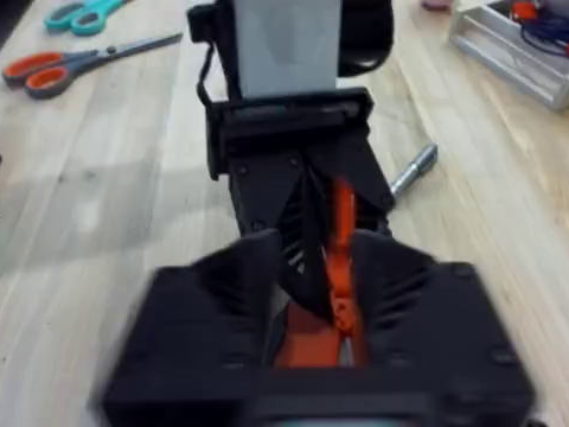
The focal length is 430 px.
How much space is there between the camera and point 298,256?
23.7 centimetres

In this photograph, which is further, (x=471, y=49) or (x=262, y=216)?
(x=471, y=49)

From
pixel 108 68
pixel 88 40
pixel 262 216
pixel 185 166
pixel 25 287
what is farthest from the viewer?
pixel 88 40

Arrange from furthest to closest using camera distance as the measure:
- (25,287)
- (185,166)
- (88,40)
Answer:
(88,40), (185,166), (25,287)

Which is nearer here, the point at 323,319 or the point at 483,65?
the point at 323,319

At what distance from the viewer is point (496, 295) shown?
1.074ft

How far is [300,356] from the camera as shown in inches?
9.50

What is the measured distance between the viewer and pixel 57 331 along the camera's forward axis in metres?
0.321

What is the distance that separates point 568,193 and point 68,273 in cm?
44.3

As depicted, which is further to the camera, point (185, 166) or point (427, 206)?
point (185, 166)

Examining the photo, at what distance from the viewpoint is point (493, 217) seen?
37.7cm

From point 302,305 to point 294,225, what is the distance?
0.043m

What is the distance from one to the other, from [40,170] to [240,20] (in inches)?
11.62

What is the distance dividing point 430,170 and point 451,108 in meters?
0.108

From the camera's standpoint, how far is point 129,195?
40.2 cm

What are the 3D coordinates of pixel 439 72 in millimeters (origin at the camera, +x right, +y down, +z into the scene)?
(192, -174, 523)

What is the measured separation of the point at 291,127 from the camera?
24.1 centimetres

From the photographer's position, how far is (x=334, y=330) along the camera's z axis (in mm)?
226

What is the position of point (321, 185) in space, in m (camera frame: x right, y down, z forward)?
(0.022, -0.016, 0.248)

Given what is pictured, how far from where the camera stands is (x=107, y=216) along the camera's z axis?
15.24 inches

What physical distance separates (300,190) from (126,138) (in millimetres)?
276

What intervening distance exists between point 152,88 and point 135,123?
0.210ft

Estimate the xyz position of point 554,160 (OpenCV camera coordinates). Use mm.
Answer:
(273, -53, 421)
